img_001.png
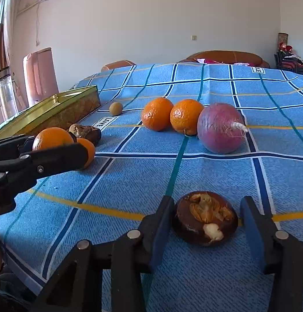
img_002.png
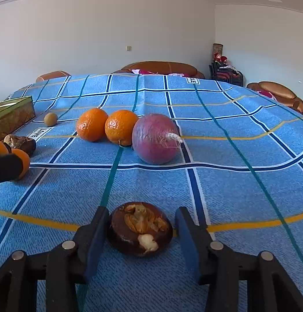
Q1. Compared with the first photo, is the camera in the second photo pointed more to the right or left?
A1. right

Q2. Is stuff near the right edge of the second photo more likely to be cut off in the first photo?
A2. yes

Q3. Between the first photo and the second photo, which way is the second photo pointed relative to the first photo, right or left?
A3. right

